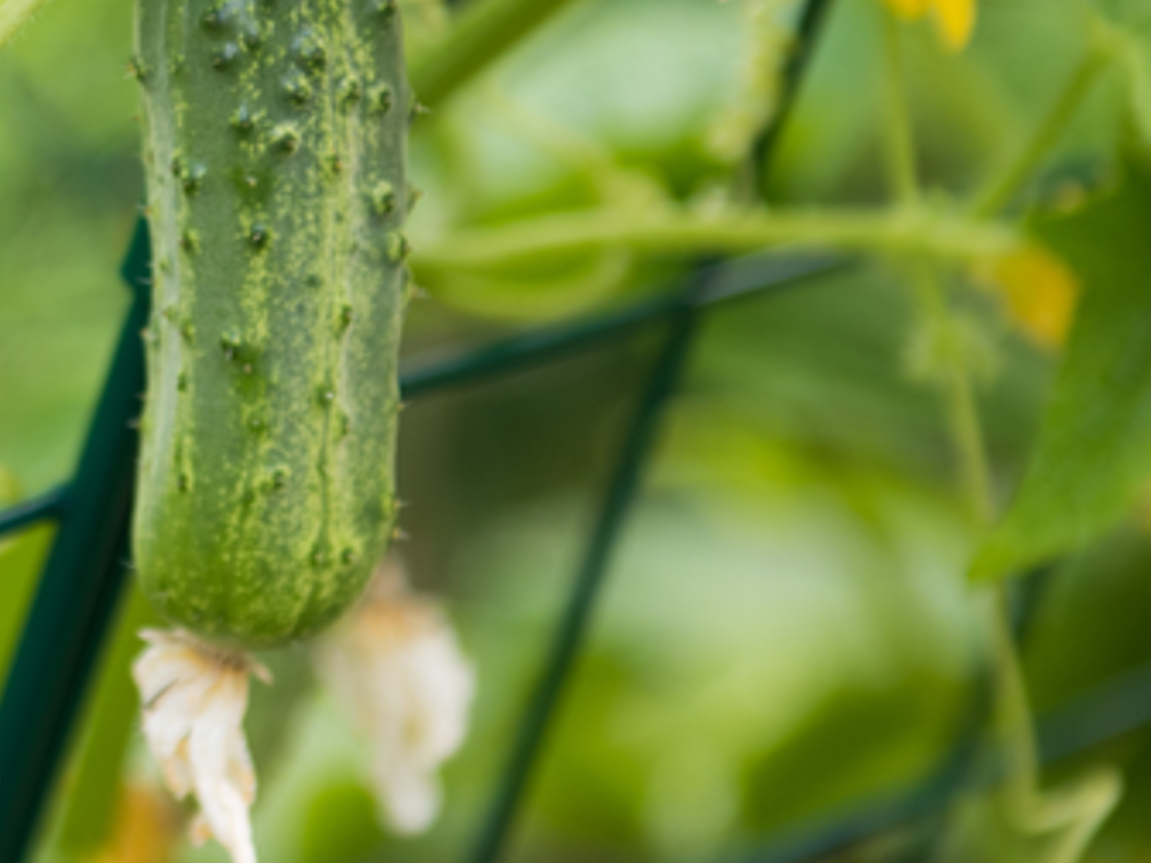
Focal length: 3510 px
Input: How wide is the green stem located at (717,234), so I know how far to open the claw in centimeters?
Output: 0.5
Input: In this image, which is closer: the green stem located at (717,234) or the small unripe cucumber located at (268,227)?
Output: small unripe cucumber
